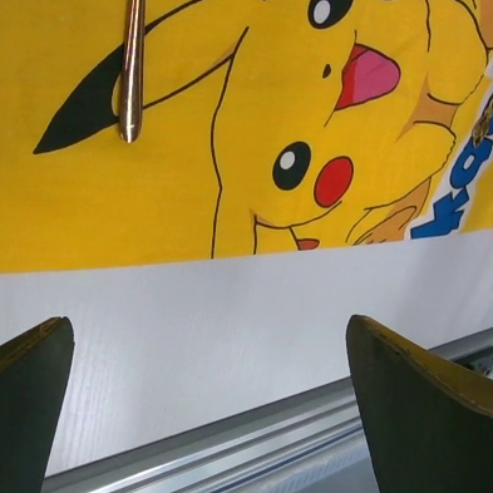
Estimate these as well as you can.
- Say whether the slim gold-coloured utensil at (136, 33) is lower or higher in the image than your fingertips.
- higher
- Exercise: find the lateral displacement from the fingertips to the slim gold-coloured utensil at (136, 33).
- left 31 mm
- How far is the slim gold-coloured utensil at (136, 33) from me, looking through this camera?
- ~202 mm
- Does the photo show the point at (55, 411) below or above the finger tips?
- below
